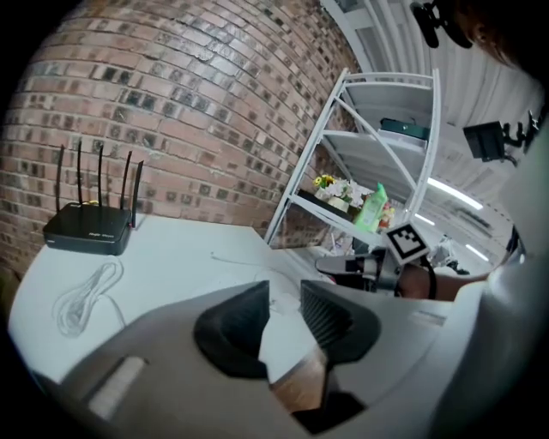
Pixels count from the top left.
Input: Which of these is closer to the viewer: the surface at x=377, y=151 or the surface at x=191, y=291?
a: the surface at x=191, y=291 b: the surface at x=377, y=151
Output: a
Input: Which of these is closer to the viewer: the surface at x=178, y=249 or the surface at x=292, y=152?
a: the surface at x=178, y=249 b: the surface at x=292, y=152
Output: a
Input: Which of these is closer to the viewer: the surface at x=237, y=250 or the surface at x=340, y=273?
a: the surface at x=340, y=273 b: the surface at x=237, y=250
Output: a
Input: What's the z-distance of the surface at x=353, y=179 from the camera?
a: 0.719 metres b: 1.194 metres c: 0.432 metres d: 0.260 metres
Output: b
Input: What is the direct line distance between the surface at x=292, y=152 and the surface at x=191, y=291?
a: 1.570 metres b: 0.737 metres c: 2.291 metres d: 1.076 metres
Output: b
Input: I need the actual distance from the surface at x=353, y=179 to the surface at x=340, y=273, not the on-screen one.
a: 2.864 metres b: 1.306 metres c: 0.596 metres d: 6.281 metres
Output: b
